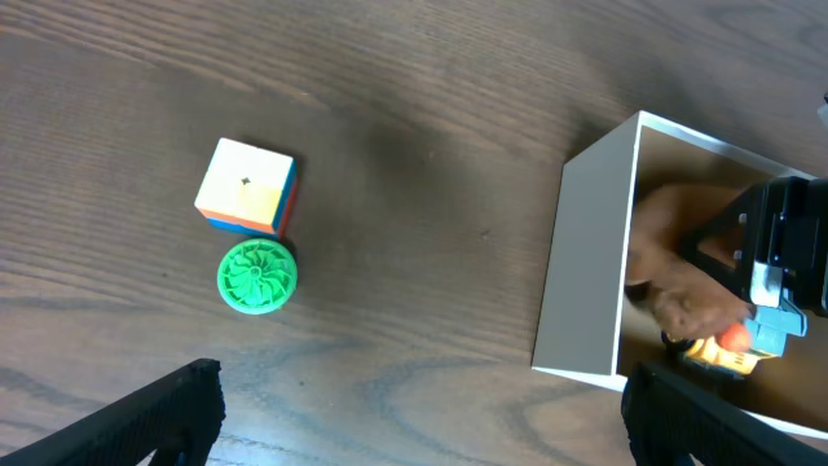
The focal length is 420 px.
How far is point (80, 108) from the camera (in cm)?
30.9
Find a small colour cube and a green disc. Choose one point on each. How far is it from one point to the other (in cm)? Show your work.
Small colour cube: pixel (246, 196), depth ≈ 27.1 cm
Green disc: pixel (256, 267), depth ≈ 28.4 cm
Gap across the image ≈ 4.7 cm
Depth gap = 28.4 − 27.1 = 1.3 cm
Total distance = √(gap across the image² + depth gap²) = √(4.7² + 1.3²) = 4.9 cm
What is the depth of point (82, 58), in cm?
31.8
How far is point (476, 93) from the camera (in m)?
0.389
